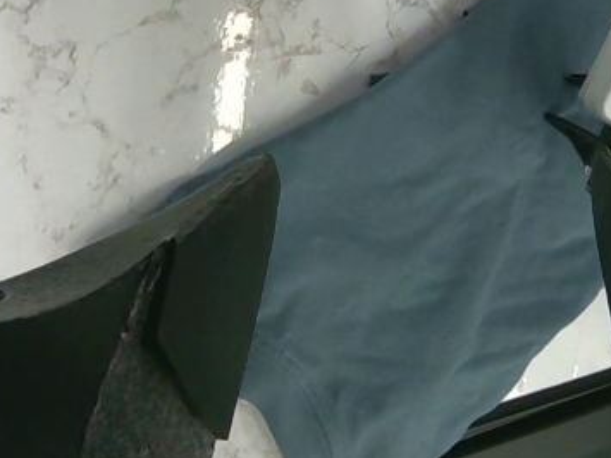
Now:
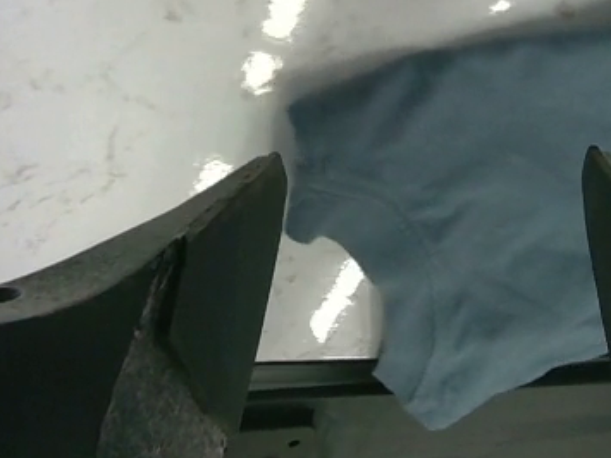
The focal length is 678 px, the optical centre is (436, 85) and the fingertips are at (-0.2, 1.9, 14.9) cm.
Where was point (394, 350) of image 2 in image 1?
out of view
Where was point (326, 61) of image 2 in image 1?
[117, 188]
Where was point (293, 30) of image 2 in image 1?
[77, 171]
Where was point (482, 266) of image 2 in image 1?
[340, 346]
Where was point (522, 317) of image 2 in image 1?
[399, 383]
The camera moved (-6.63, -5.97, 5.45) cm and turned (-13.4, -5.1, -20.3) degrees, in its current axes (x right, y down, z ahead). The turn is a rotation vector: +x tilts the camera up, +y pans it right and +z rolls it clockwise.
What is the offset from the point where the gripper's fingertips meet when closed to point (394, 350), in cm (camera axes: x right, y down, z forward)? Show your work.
Same point in image 1: out of view, so can't triangulate
Depth ≈ 33.5 cm
Right of the camera = (x − centre x) × depth ÷ focal length = (394 − 436) × 33.5 ÷ 678 = -2.1 cm
Down from the camera = (y − centre y) × depth ÷ focal length = (350 − 85) × 33.5 ÷ 678 = 13.1 cm
Offset = (right, down, depth) − fingertips = (-2.1, 13.1, 33.5) − (-0.2, 1.9, 14.9) = (-1.9, 11.2, 18.6) cm
Would the fingertips close on that exact spot? no
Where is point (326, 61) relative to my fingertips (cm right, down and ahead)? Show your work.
Same point in image 1: (117, 188)
Lens distortion: small
With the camera's turn undone = (117, 188) rotated by (13.4, 5.1, 20.3) degrees = (196, -73)
Shift in y = -73 − 61 = -134 px
Pixels from centre = -73 − 85 = -158 px
Depth = (focal length × move down − pixels from centre × move ahead) ÷ shift = (678 × (-5.97) − (-158) × 5.45) ÷ (-134) = (-4047.66 − (-861.1)) ÷ (-134) = -3186.56 ÷ (-134) = 23.8 cm
Right of the camera = (x − centre x) × depth ÷ focal length = (326 − 436) × 23.8 ÷ 678 = -3.9 cm
Down from the camera = (y − centre y) × depth ÷ focal length = (61 − 85) × 23.8 ÷ 678 = -0.8 cm
Offset = (right, down, depth) − fingertips = (-3.9, -0.8, 23.8) − (-0.2, 1.9, 14.9) = (-3.7, -2.7, 8.9) cm
Would the fingertips close on that exact spot? no
